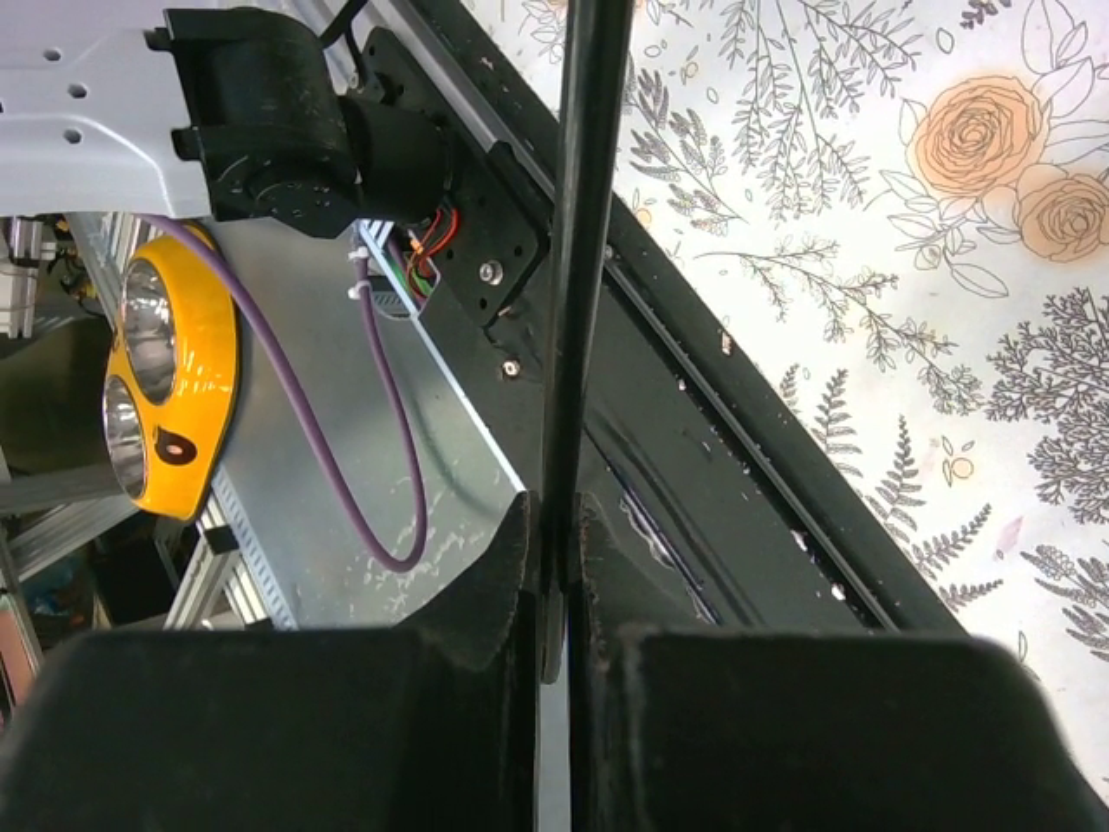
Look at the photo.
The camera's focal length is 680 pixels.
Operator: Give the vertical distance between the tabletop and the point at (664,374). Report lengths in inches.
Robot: 0 inches
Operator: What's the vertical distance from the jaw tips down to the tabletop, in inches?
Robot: 7 inches
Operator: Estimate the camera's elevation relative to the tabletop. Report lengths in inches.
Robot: 11 inches
